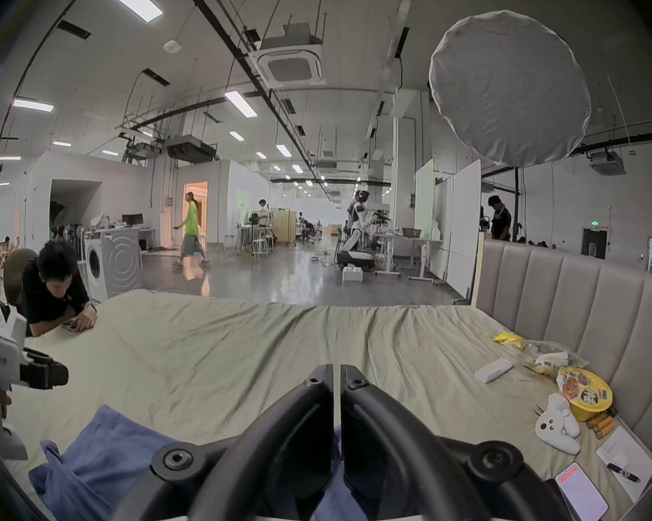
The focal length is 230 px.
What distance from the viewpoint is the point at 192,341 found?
60.6 cm

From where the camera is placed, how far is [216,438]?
0.284 m

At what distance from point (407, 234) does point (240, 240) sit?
4988mm

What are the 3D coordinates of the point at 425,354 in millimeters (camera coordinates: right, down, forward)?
(298, 280, 594)

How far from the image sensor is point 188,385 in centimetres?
41.0

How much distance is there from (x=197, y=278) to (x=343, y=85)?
236.16 inches

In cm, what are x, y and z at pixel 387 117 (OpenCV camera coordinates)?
(178.0, -434.8, 578.8)

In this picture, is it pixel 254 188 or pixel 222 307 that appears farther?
pixel 254 188

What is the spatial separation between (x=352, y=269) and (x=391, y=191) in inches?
127.84

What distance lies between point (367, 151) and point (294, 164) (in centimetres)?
252.0

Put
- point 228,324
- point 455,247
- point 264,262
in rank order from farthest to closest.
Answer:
point 264,262 > point 455,247 > point 228,324

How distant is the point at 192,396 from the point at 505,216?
14.700 ft

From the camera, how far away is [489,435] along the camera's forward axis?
0.264 metres

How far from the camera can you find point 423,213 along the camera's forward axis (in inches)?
151.46

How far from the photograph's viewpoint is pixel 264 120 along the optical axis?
610.1 centimetres

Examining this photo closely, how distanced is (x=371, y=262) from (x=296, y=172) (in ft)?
15.996

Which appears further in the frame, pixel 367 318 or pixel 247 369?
pixel 367 318

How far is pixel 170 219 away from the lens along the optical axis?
648.6 cm

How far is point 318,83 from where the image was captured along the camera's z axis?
3.009 metres

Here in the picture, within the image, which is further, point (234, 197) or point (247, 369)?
point (234, 197)

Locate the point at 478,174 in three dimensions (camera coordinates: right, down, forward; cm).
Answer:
(176.7, -103.7, 212.9)

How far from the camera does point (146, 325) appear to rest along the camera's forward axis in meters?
0.656

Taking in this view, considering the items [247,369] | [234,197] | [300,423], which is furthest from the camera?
[234,197]
